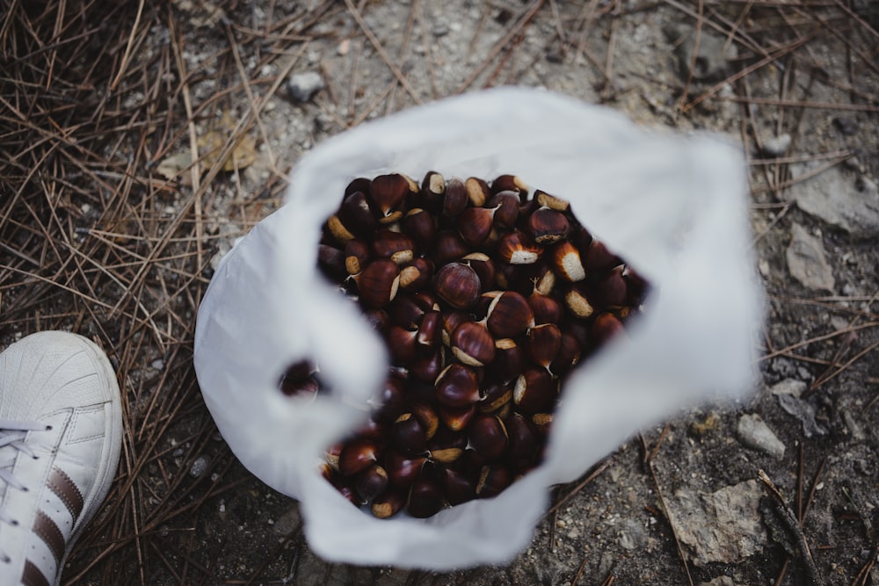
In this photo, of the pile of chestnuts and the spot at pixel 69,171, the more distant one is the spot at pixel 69,171.
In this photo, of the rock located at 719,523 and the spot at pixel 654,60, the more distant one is the spot at pixel 654,60.
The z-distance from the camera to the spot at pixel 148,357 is 24 inches.
